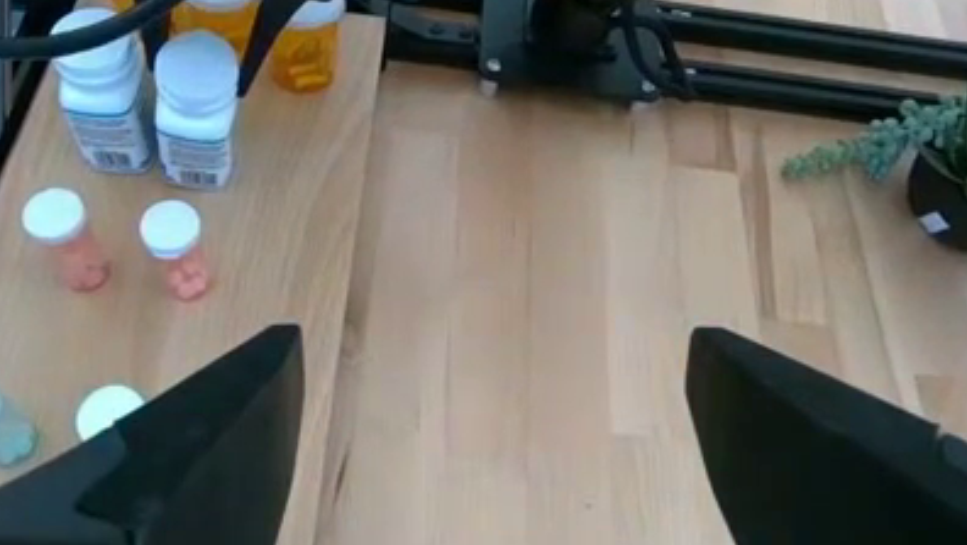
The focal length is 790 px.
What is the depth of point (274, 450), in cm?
9.2
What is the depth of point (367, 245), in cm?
48.1
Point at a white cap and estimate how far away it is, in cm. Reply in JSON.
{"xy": [172, 223], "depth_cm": 35.7}
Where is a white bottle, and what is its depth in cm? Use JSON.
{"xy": [194, 59], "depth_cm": 37.2}
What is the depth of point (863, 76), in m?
0.579
